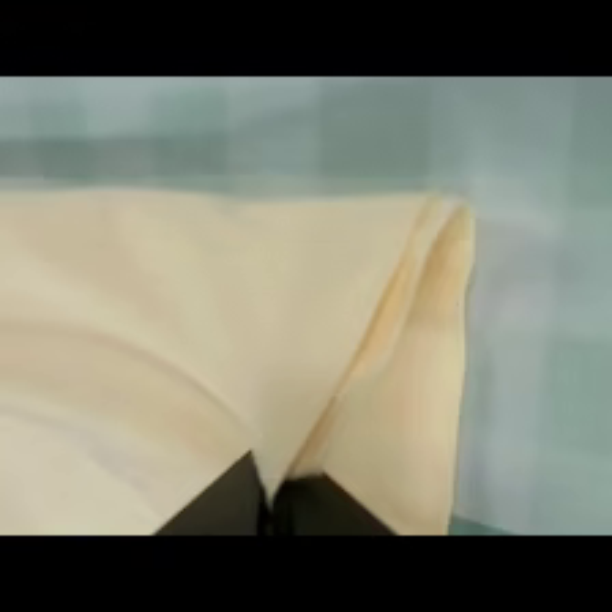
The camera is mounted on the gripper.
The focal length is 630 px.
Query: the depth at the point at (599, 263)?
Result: Around 180 mm.
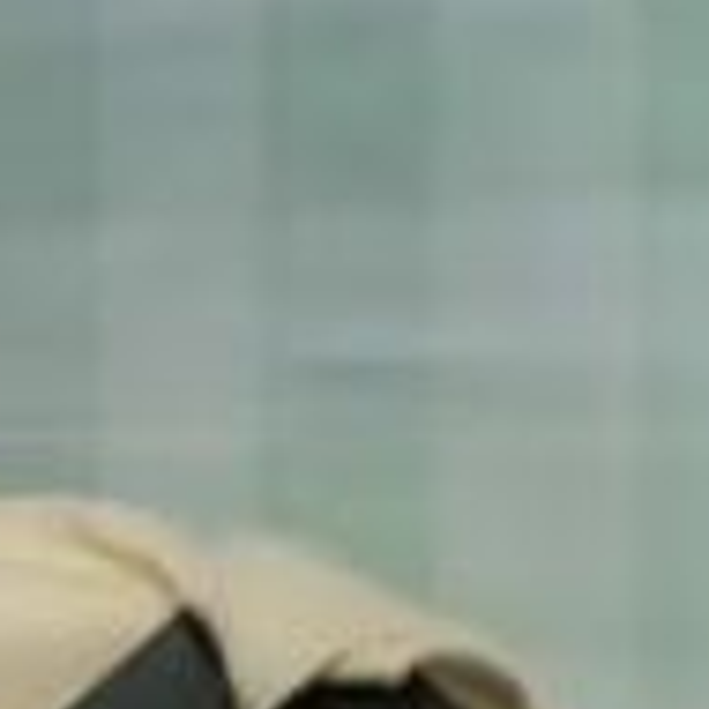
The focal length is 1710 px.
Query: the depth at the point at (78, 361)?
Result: Around 371 mm.
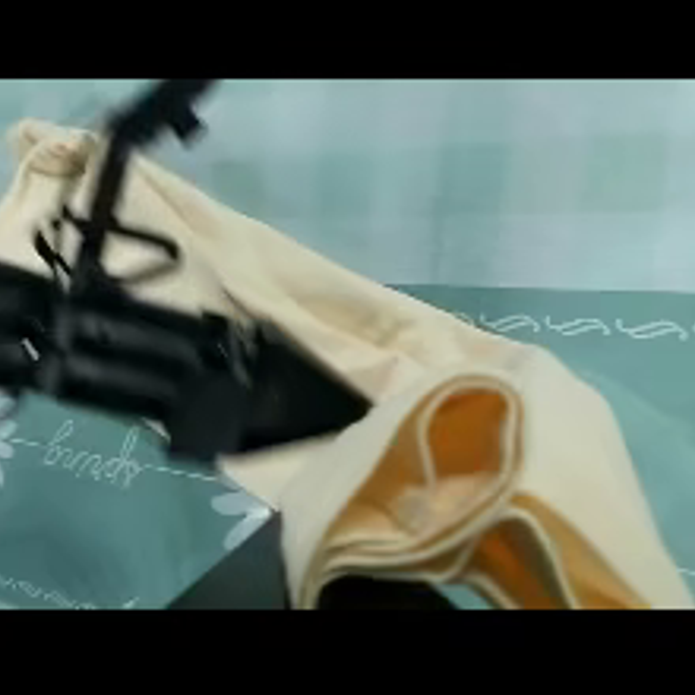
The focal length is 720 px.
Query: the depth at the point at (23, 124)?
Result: Around 565 mm.
